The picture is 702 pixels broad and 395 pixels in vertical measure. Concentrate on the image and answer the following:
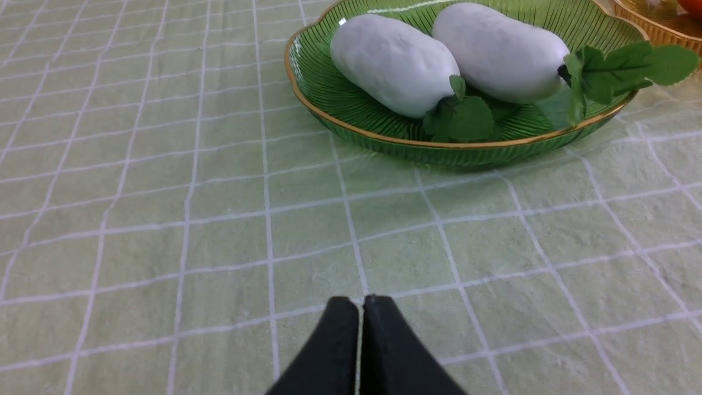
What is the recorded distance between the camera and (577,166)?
0.324 metres

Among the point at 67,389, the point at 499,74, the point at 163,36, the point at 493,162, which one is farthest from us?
the point at 163,36

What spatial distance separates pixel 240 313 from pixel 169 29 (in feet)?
1.184

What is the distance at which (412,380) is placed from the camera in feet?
0.266

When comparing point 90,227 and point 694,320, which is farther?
point 90,227

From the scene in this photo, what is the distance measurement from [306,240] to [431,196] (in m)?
0.079

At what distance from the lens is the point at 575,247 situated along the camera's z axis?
279 millimetres

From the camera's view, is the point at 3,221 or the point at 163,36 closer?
the point at 3,221

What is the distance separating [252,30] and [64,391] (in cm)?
36.1

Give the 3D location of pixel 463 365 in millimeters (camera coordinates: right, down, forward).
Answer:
(49, 74, 234)

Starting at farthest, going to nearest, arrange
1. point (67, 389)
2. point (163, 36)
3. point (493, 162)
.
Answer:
point (163, 36)
point (493, 162)
point (67, 389)

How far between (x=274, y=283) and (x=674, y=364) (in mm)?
186

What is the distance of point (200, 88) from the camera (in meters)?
0.434

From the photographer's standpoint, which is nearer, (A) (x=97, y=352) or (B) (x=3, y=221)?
(A) (x=97, y=352)

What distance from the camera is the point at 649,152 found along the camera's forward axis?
0.328m

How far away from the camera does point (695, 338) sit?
236mm

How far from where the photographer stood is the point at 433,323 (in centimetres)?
25.1

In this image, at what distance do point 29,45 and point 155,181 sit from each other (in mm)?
289

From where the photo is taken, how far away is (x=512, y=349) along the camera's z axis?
0.238 metres

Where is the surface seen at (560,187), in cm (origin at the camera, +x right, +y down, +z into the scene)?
(12.2, -0.6, 31.2)

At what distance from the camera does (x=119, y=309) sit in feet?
0.893

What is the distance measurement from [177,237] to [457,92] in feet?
0.609

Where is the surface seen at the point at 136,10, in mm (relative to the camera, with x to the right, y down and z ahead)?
(-225, -195, 562)
